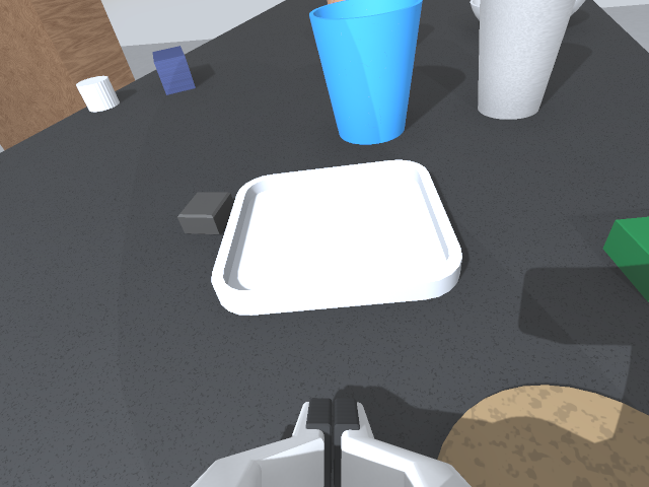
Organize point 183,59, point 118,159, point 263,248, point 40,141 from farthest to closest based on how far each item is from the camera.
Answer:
point 183,59, point 40,141, point 118,159, point 263,248

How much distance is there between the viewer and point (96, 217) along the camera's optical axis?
11.14 inches

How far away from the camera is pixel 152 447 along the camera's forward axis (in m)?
0.146

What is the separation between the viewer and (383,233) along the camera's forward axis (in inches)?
8.70

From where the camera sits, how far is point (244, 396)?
0.158 m

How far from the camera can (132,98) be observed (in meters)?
0.504

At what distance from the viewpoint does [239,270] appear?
0.213 meters

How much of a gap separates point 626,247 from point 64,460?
252 mm

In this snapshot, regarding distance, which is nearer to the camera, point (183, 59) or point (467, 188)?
point (467, 188)

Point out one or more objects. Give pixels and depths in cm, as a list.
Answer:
- cup (368, 64): 26.9 cm
- block (206, 213): 23.8 cm
- tray (336, 240): 22.2 cm
- cap (97, 93): 46.9 cm

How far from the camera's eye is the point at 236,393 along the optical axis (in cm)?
15.9

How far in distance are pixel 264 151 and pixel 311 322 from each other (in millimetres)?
194

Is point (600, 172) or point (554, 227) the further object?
point (600, 172)

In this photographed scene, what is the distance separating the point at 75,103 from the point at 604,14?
1.443 meters

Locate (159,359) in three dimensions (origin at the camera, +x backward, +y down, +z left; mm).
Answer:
(-177, 53, 76)

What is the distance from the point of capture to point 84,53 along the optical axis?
1.261 meters

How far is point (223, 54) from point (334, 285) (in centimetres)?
58.1

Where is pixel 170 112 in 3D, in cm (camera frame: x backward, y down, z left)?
(-44.3, -15.1, 17.6)
